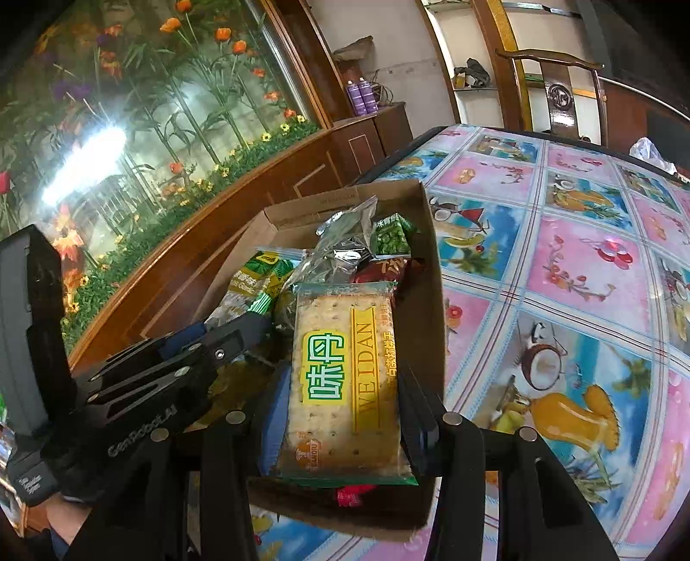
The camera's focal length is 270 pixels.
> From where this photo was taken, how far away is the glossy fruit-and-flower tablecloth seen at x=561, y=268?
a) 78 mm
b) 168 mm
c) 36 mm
b
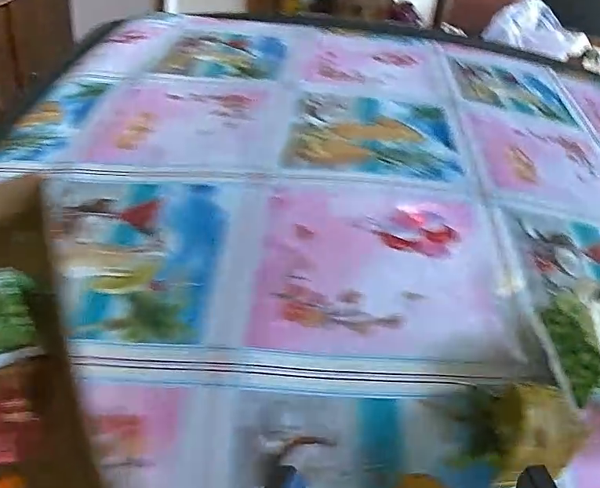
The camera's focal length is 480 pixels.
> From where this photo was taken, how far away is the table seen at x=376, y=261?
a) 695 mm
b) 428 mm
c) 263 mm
c
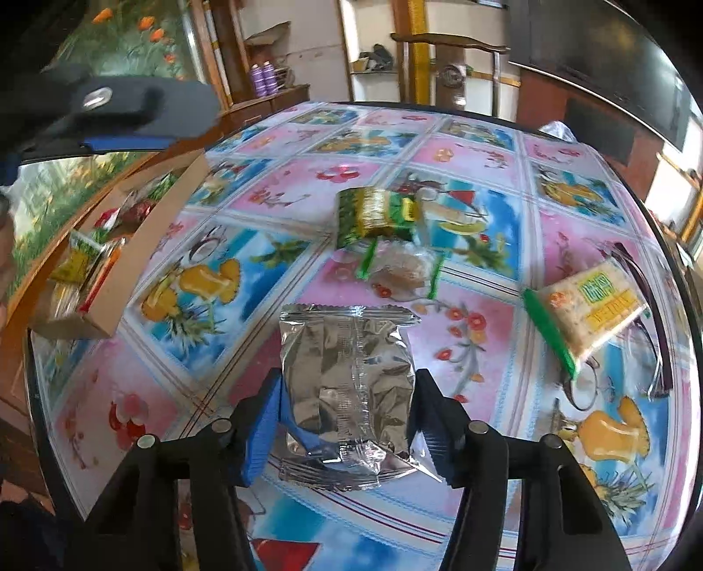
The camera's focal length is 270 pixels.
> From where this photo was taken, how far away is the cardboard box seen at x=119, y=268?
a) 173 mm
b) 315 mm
a
